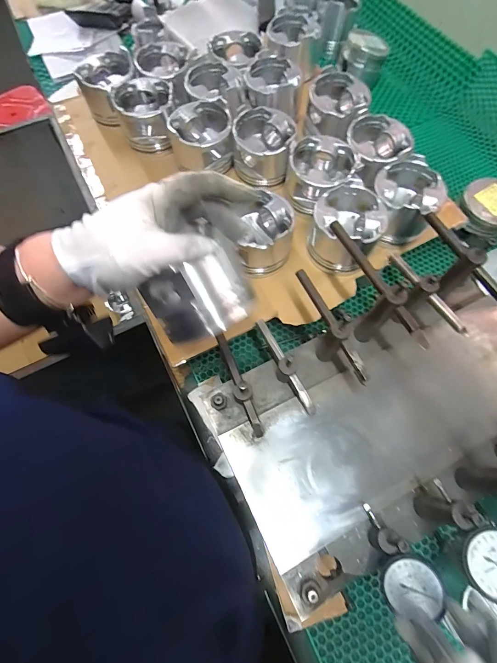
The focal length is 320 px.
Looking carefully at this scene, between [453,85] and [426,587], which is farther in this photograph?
[453,85]

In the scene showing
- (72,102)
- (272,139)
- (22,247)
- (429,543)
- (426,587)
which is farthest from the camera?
(72,102)

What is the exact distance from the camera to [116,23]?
2.651 feet

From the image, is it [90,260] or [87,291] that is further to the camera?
[87,291]

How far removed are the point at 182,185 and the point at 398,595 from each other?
0.41 metres

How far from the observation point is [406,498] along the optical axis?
0.35 metres

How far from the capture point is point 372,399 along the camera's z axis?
0.39m

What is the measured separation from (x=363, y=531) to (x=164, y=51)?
2.695 feet

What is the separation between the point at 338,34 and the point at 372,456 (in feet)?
3.36

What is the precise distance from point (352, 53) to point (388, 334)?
0.73 meters

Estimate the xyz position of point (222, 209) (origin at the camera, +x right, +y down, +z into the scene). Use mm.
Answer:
(-22, -101, 260)

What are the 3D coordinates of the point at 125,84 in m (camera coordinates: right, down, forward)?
(-0.211, -0.421, 0.539)

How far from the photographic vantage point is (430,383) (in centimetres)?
39.5

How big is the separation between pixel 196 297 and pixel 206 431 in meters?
0.29

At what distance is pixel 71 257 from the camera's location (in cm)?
23.0

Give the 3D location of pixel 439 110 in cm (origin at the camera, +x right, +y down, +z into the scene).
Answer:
(47.5, -54.8, 78.3)

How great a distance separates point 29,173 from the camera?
3.443 feet

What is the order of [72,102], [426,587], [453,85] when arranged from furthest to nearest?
[453,85], [72,102], [426,587]

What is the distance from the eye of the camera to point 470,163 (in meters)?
0.78

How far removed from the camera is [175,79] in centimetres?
54.7

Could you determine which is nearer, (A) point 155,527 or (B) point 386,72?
(A) point 155,527

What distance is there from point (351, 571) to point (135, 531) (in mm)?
244

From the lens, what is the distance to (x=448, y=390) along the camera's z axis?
393mm
